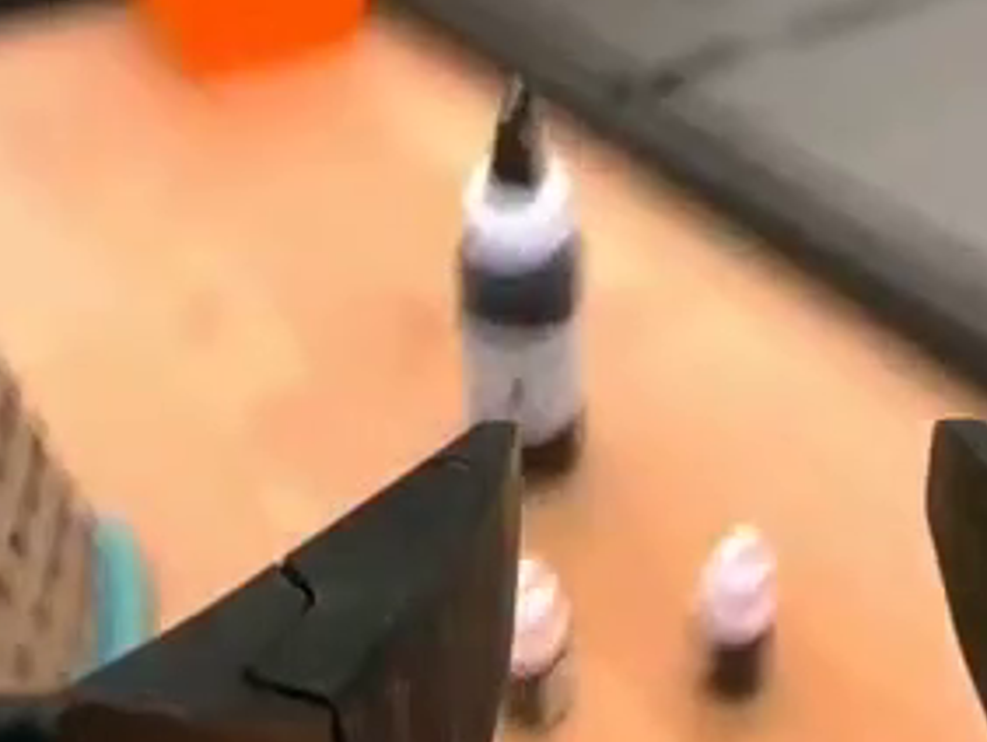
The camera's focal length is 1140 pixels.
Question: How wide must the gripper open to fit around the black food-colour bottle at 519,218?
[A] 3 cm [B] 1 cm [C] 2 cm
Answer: [A]

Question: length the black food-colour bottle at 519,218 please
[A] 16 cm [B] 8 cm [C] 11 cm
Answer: [C]

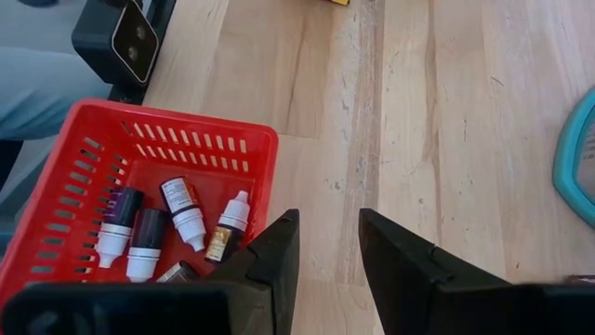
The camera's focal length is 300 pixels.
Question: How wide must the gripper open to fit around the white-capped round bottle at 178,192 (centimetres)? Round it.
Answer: 2 cm

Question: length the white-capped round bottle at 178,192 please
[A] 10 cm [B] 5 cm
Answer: [B]

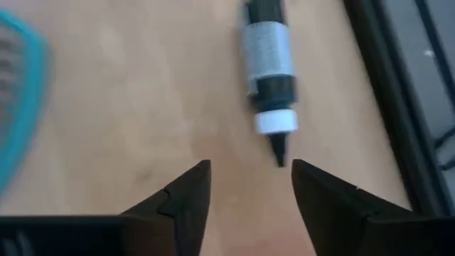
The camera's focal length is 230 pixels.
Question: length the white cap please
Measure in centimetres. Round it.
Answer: 3 cm

